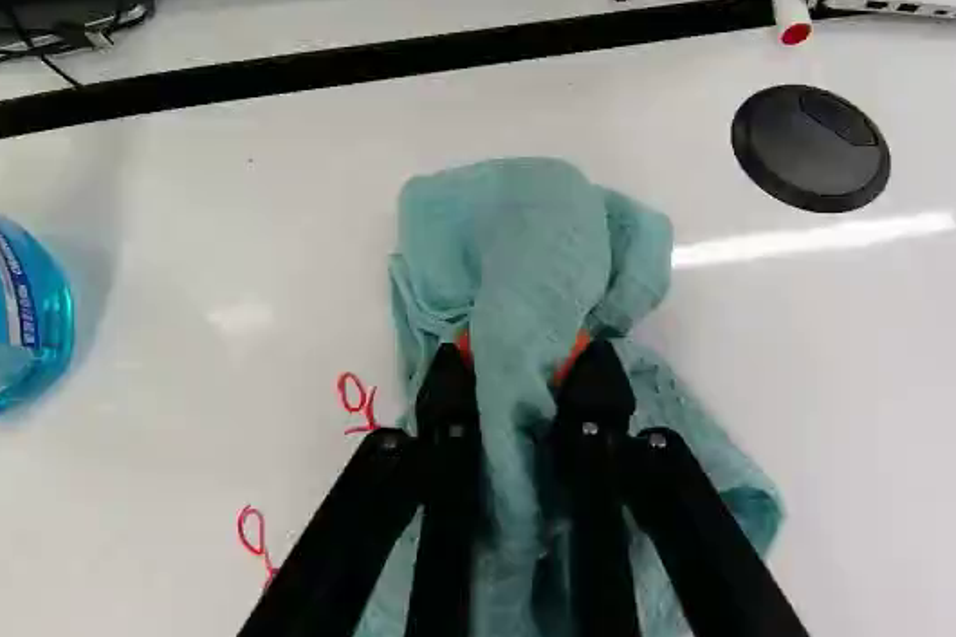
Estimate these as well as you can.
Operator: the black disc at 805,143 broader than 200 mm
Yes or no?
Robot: no
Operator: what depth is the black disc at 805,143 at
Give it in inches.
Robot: about 9.9 in
